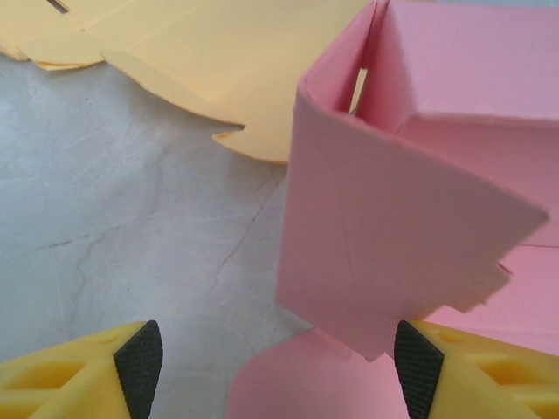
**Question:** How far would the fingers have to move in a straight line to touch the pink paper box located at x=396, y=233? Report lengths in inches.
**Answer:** 1.8 inches

